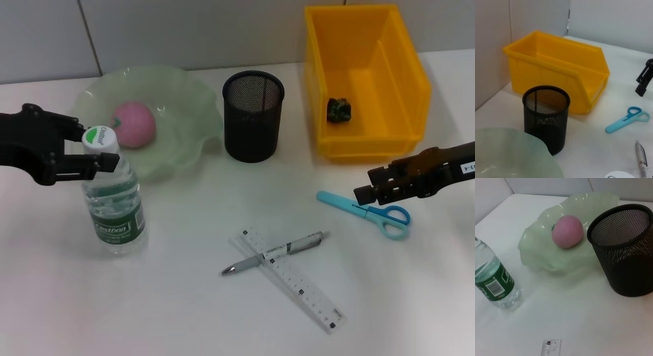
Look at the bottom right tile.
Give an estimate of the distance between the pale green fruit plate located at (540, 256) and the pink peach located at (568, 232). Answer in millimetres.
About 79 mm.
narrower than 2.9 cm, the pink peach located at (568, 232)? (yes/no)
No.
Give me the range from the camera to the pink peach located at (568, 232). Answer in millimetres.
About 449 mm.
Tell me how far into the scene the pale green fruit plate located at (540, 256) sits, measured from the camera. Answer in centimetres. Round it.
About 49 cm.
